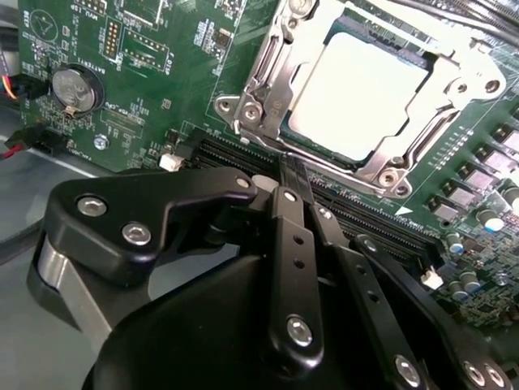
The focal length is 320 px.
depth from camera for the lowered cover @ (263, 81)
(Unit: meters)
About 0.131 meters
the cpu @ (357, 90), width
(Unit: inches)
About 1.7 inches
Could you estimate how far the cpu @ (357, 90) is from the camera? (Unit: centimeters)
About 12.6 centimeters
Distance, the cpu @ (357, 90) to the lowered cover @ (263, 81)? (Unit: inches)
About 1.5 inches
